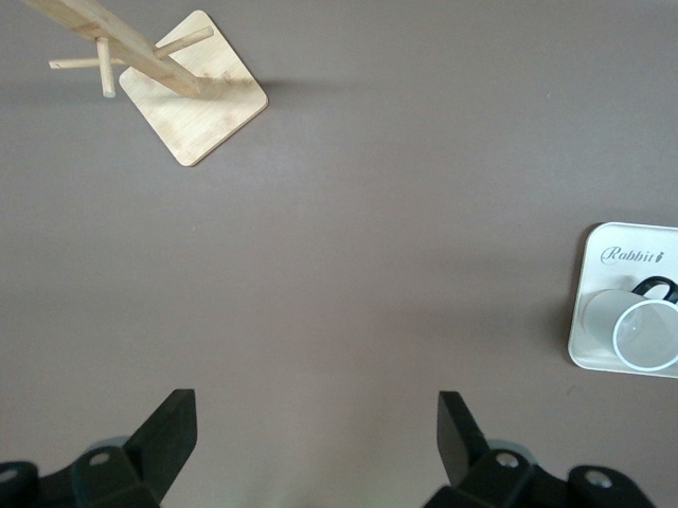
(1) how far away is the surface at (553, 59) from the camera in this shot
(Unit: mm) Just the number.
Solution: 560
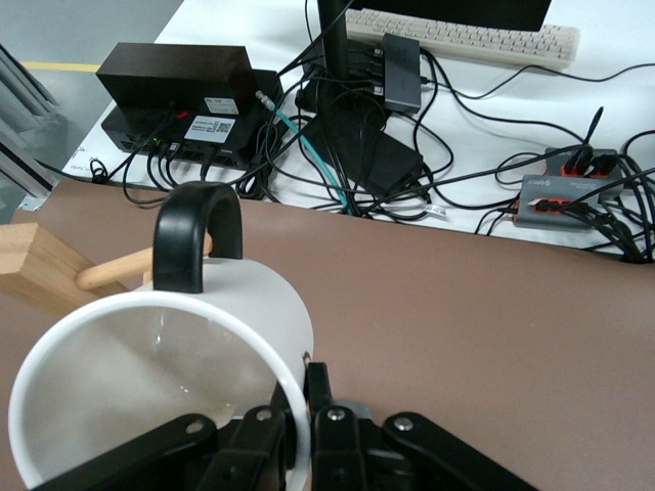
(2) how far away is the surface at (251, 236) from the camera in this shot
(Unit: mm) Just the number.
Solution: 564
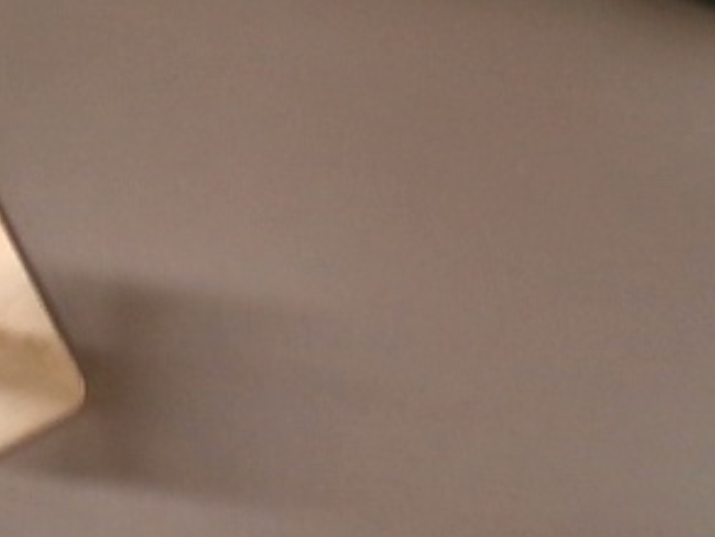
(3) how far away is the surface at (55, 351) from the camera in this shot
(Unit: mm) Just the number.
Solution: 488
